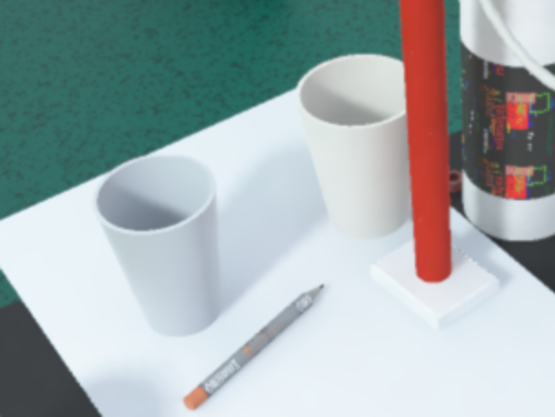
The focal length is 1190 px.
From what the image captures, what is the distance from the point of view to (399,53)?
2568 mm

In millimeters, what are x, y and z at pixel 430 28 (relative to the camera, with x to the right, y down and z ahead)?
(90, -105, 698)

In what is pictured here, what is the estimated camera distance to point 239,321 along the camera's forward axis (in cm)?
84.8

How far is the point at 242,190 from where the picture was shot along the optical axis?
37.79 inches

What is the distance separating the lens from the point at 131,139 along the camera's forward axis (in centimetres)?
244.7

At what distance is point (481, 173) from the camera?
2.813 feet

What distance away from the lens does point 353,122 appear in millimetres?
909

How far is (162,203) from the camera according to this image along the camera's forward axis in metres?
0.84

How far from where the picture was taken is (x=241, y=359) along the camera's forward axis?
806 mm

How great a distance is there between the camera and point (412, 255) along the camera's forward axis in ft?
2.81
